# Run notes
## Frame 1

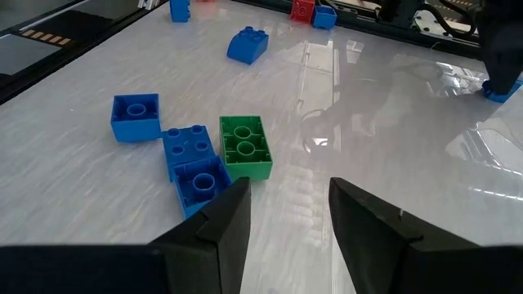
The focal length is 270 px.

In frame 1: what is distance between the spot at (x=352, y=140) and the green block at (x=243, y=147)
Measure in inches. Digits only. 4.4
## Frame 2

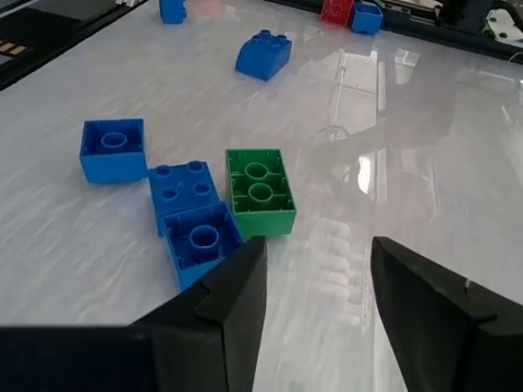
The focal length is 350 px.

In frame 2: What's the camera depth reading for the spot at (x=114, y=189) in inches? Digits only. 8.0
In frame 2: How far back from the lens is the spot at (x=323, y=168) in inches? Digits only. 9.2
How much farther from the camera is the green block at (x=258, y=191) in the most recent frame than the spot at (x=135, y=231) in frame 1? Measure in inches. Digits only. 1.2
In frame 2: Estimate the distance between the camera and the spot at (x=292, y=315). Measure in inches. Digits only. 6.4
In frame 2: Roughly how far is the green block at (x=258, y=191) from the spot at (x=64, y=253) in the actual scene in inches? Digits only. 3.8
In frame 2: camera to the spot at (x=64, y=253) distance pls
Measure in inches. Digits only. 6.8
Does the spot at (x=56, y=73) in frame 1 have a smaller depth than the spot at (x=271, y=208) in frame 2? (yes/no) no
